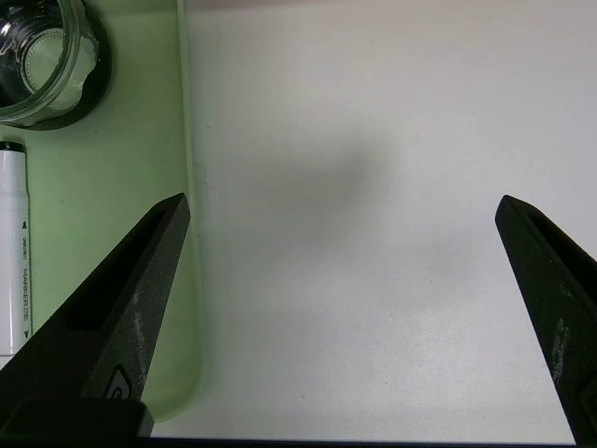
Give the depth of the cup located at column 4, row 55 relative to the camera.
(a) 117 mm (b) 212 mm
(b) 212 mm
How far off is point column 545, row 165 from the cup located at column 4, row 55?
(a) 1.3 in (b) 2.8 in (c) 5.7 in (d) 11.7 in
(d) 11.7 in
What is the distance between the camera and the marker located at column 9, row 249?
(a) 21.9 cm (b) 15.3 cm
(a) 21.9 cm
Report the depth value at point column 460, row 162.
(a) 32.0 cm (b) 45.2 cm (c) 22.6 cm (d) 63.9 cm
(c) 22.6 cm
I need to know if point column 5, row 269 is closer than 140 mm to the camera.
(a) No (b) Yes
(a) No
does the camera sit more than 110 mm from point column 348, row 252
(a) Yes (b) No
(a) Yes
